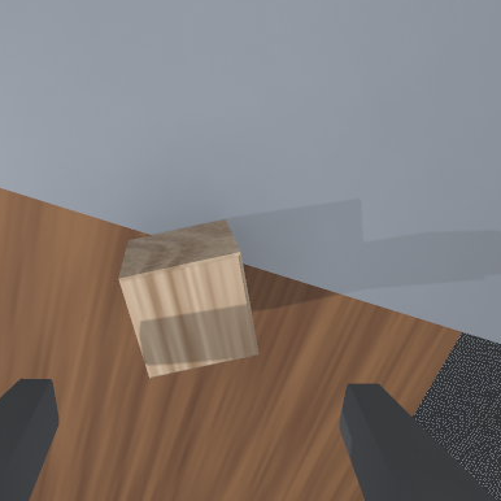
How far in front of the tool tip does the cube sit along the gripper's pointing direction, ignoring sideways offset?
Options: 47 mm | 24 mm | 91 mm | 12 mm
24 mm

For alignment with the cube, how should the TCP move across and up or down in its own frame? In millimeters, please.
left: 3 mm; up: 17 mm

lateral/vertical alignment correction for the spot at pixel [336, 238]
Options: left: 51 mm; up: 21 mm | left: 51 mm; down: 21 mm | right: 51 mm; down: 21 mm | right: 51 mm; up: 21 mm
right: 51 mm; up: 21 mm

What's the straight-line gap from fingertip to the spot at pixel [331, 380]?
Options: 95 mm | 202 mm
95 mm

